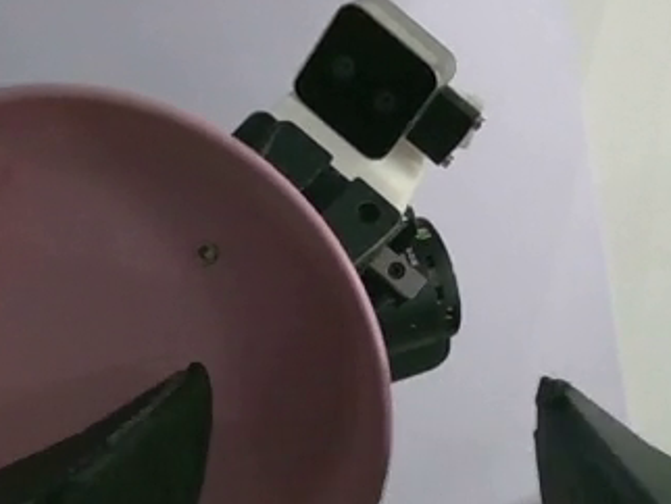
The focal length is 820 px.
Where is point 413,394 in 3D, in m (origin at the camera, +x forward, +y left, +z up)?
(0.897, -0.087, -0.159)

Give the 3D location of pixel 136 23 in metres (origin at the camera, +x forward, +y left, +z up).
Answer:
(0.735, 0.172, 0.198)

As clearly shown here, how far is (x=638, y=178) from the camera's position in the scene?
94.1 centimetres

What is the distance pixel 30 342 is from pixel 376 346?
0.070 metres

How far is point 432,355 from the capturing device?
0.368m

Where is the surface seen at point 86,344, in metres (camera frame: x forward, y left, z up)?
(0.161, 0.048, -0.018)

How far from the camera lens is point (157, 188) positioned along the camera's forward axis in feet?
0.491

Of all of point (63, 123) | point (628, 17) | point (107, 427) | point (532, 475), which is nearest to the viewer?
point (107, 427)

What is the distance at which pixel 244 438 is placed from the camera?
6.14 inches

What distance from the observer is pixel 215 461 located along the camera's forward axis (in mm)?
157

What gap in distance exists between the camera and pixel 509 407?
3.053 ft

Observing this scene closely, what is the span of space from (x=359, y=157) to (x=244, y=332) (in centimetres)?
14.4

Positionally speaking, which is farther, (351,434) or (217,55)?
(217,55)

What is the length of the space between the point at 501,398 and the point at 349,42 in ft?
2.354

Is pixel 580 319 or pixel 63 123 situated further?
pixel 580 319

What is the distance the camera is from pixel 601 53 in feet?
2.922

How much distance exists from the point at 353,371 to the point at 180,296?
0.038 m

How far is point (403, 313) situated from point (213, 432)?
0.182m

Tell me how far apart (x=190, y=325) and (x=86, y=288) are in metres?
0.021

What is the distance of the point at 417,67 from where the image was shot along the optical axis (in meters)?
0.272

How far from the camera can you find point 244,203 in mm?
145

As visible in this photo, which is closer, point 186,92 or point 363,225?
point 363,225

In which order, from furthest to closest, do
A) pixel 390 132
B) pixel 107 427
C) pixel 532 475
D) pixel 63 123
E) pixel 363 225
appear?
pixel 532 475 > pixel 390 132 > pixel 363 225 > pixel 63 123 > pixel 107 427
